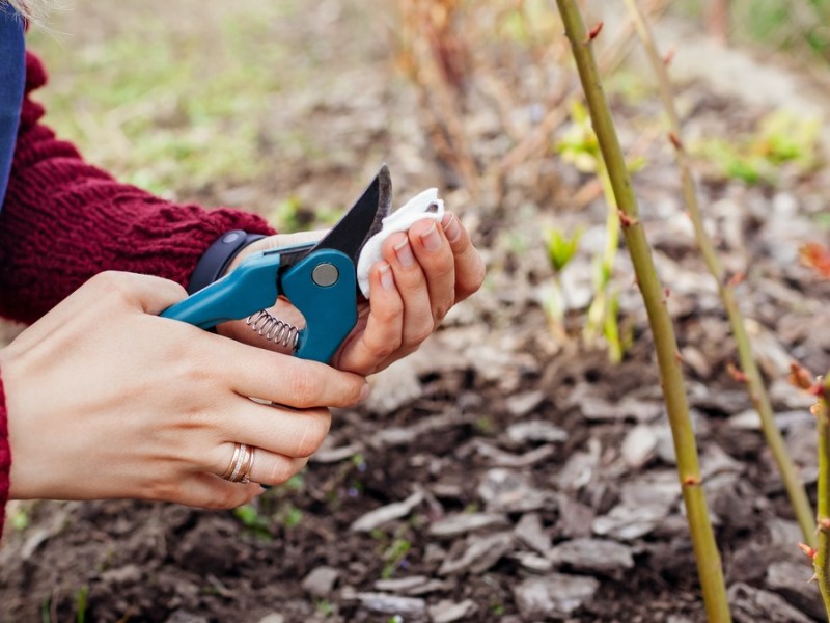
The segment joining the pruning shears at (298,281) and the blue shear handle at (231,294) has a length of 1.2 in.
From the image, the width of the pruning shears at (298,281) is estimated at 2.1 in.
The physical width of the blue shear handle at (231,294) comes out to 0.8 in.
